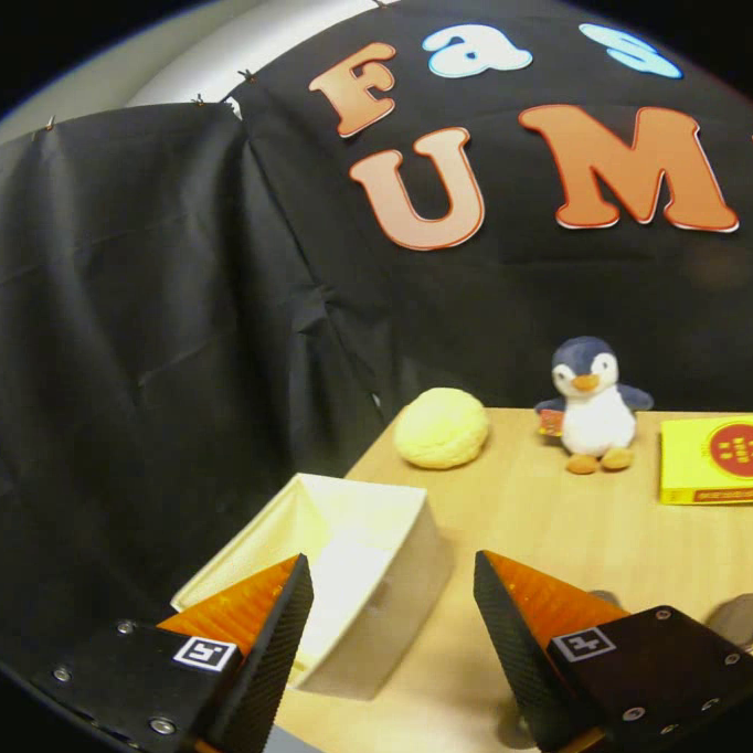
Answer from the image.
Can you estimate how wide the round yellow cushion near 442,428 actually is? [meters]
0.180
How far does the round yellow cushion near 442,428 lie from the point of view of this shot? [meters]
0.601
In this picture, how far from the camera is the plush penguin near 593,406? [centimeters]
48.9
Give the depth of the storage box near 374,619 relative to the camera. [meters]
0.281
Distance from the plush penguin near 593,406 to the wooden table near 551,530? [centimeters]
22.0
